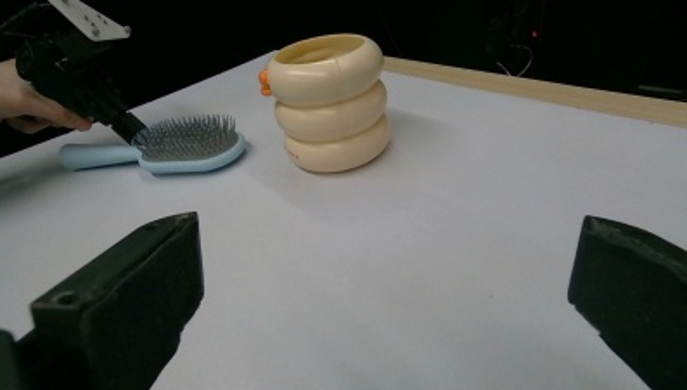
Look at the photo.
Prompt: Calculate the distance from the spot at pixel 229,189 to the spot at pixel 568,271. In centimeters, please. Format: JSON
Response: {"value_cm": 27.8}

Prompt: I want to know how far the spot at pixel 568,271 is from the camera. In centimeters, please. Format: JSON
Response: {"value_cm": 21.7}

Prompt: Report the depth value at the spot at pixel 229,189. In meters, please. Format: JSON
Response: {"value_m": 0.352}

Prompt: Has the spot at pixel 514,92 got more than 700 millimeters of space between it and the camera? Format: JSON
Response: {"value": false}

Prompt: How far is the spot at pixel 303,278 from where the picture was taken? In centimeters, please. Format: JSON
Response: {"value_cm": 25.0}

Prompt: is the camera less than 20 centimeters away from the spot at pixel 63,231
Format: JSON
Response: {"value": false}

